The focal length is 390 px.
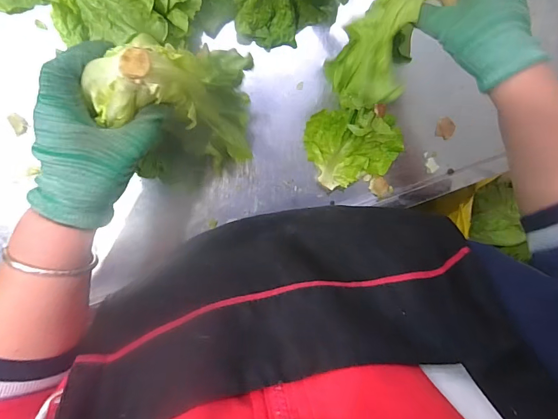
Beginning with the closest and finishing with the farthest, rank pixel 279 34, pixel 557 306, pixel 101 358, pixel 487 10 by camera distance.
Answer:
pixel 557 306
pixel 101 358
pixel 487 10
pixel 279 34

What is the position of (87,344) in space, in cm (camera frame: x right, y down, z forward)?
(-12.7, 8.7, 28.5)

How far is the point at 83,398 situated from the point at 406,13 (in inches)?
14.12

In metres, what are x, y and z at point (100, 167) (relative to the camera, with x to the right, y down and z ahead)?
(-0.123, -0.032, 0.279)

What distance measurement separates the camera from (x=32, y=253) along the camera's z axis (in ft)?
0.995

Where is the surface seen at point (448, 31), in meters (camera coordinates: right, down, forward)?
(0.145, -0.151, 0.302)

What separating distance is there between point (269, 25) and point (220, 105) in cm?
13.3

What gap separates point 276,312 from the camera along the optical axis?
23.1cm

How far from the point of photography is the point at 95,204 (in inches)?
11.49

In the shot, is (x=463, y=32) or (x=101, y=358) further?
(x=463, y=32)

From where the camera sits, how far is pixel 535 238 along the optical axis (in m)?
0.329

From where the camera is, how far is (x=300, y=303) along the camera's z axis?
0.232m

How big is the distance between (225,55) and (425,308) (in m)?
0.253

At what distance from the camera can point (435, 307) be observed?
21.8cm

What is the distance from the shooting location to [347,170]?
1.502 feet

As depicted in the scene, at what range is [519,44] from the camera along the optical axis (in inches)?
10.74

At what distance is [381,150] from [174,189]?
247mm

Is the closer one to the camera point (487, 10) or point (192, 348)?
point (192, 348)

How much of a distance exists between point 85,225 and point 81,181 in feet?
0.113

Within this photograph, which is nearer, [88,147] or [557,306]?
[557,306]

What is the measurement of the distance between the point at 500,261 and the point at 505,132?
159 millimetres

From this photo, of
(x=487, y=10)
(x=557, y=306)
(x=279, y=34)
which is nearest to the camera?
(x=557, y=306)

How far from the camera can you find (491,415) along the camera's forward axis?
188mm
